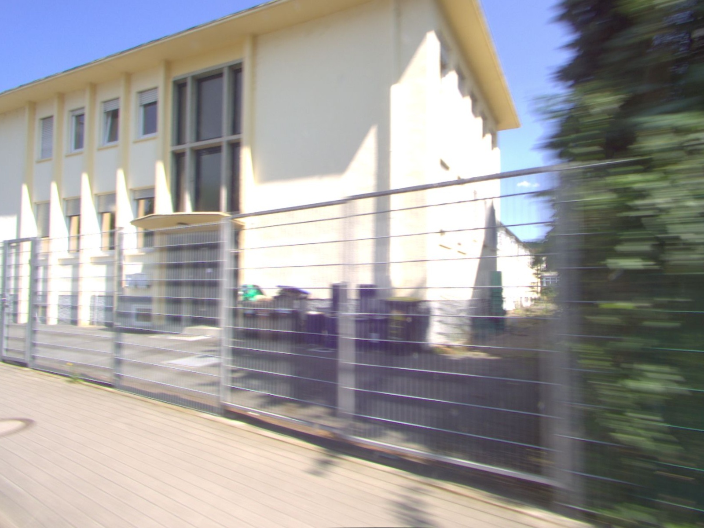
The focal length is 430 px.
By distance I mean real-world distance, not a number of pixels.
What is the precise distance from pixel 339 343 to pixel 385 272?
66.5 inches

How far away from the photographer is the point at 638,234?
238cm

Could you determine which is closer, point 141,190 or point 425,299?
point 425,299

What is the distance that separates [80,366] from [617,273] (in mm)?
7584

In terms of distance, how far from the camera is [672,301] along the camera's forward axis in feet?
7.47

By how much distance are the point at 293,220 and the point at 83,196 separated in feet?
25.3

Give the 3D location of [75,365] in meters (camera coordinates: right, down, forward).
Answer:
(-3.88, 1.38, 6.32)

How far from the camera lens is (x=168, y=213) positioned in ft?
33.6

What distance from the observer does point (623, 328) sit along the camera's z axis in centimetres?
239

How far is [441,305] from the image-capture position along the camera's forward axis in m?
8.86

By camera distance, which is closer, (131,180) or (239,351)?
(239,351)

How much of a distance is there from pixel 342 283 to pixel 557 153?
224 inches

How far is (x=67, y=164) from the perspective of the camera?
14416mm

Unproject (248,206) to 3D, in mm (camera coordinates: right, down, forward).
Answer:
(-2469, -1329, 10593)

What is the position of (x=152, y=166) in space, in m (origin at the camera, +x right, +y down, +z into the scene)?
(-5.56, -2.63, 12.54)

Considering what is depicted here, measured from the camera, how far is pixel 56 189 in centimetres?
1435

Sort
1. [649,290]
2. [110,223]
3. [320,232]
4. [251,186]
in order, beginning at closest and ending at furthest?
[649,290] → [320,232] → [251,186] → [110,223]

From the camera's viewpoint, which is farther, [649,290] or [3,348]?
[3,348]

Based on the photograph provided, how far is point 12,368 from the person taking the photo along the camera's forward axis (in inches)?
290

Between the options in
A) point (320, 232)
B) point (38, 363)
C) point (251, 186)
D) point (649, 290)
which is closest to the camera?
point (649, 290)

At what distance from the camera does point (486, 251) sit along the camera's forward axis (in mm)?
13398

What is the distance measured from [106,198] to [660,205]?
1459 cm

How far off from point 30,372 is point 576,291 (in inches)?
312
